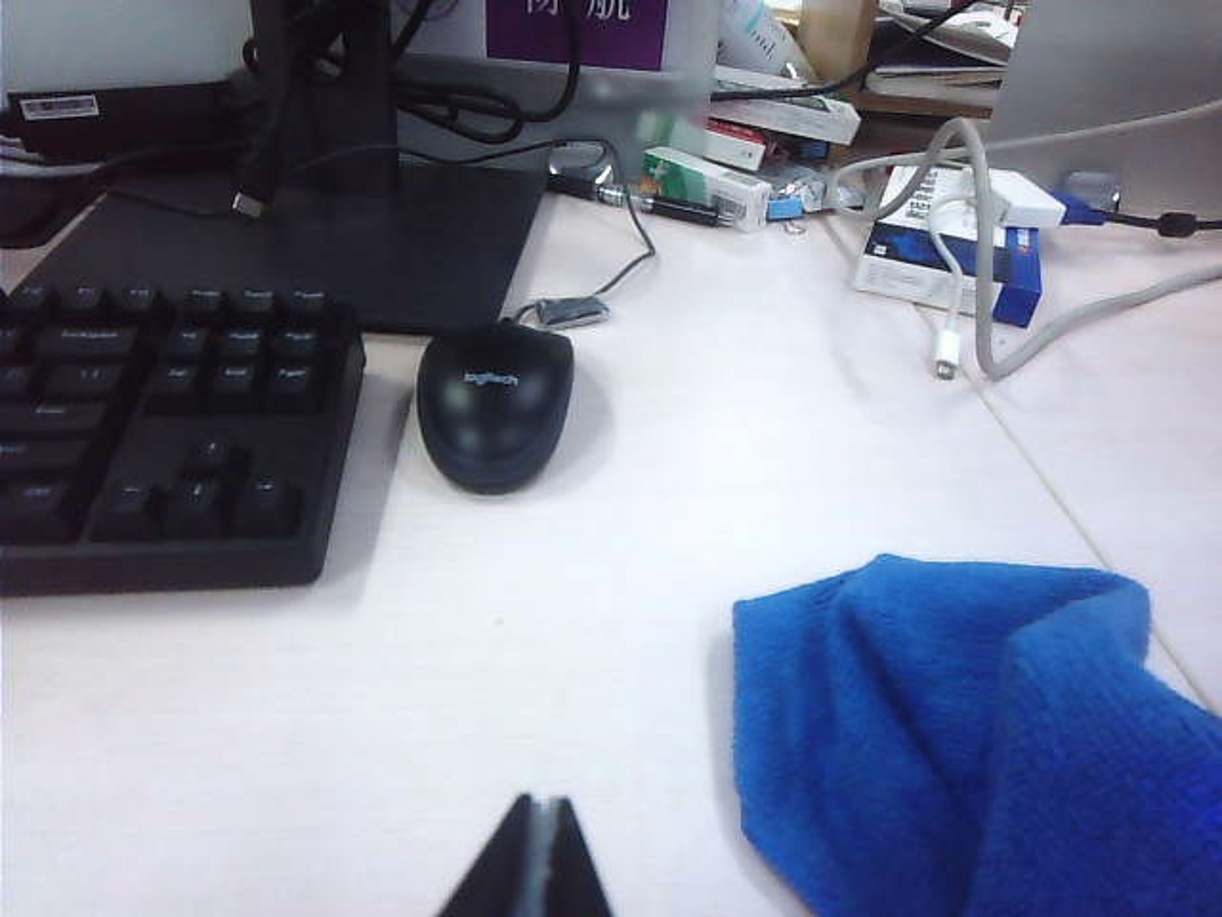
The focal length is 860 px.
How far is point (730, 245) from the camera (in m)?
0.536
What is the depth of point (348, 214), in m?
0.496
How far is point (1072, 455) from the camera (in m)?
0.379
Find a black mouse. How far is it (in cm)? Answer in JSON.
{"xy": [497, 402], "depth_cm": 32.2}
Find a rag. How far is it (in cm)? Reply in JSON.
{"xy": [976, 736], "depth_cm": 22.2}
